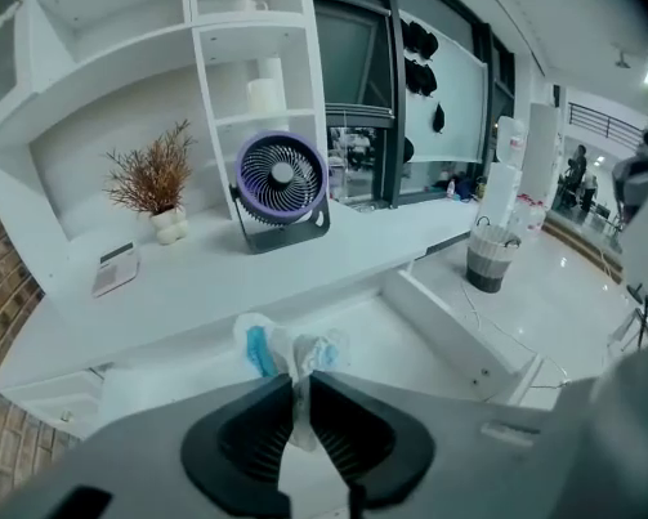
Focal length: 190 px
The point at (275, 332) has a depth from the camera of 11 centimetres.
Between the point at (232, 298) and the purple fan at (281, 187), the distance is 19 centimetres.
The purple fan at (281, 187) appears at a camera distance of 30 centimetres.
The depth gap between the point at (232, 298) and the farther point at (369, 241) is 12 centimetres.
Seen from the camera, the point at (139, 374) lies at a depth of 20 centimetres.
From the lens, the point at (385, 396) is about 7 centimetres away.
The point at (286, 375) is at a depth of 9 centimetres.
